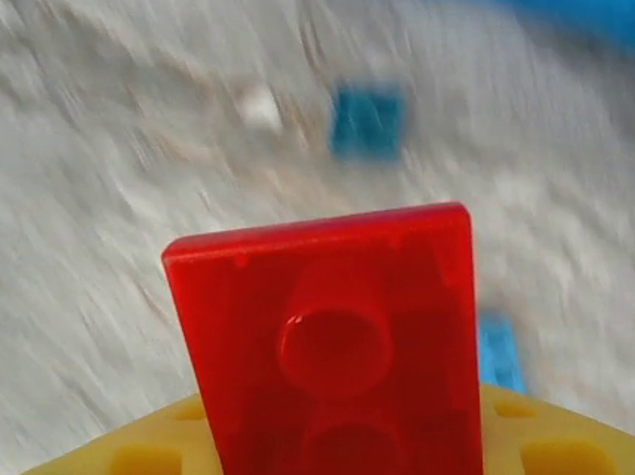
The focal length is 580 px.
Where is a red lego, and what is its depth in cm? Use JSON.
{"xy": [330, 333], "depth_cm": 5.9}
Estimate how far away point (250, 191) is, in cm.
28.9
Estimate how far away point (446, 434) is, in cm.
6.2
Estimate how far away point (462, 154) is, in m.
0.279
